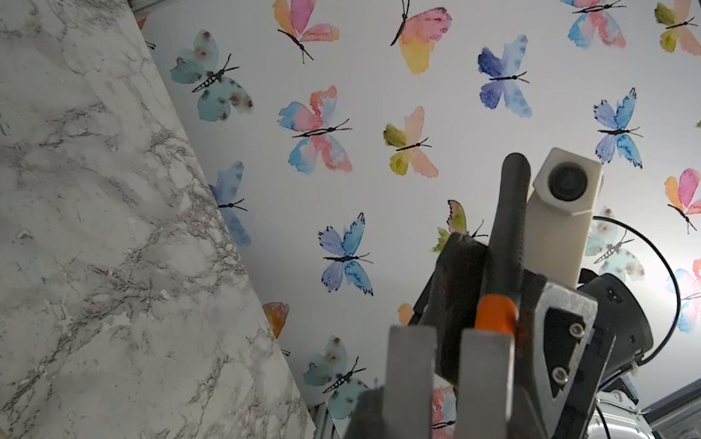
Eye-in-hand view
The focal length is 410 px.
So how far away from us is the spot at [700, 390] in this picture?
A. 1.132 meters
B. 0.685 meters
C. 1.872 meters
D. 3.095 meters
B.
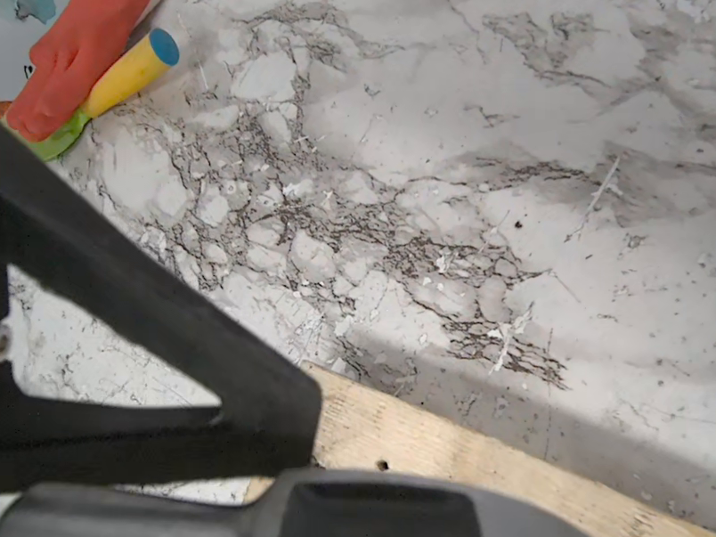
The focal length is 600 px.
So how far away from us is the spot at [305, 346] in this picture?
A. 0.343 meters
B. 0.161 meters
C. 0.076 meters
A.
